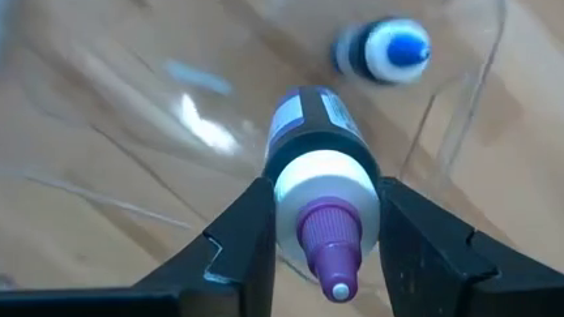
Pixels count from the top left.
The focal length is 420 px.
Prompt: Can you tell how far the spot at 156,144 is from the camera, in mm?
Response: 292 millimetres.

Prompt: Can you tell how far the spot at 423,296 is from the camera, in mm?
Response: 76 millimetres.

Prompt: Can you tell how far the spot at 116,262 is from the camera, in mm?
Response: 309 millimetres.

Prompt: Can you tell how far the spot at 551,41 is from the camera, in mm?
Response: 290 millimetres.

